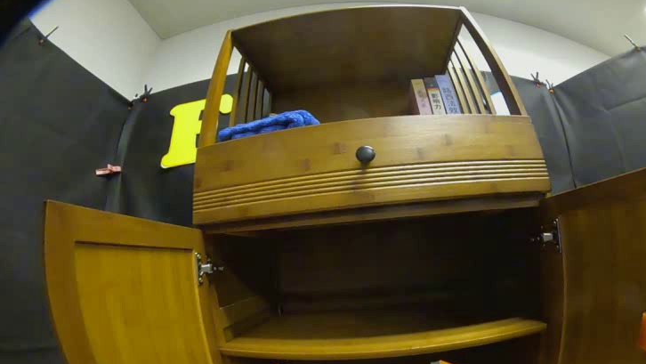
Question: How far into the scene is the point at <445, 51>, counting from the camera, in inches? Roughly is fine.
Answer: 28 in.

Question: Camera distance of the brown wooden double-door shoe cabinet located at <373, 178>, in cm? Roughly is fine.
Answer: 40 cm.

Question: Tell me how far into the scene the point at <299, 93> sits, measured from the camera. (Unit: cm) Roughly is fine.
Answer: 95 cm.

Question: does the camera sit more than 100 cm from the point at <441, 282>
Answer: Nope.

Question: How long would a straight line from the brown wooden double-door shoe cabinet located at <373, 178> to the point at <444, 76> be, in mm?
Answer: 518 mm.

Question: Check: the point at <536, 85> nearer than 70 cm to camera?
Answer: Nope.

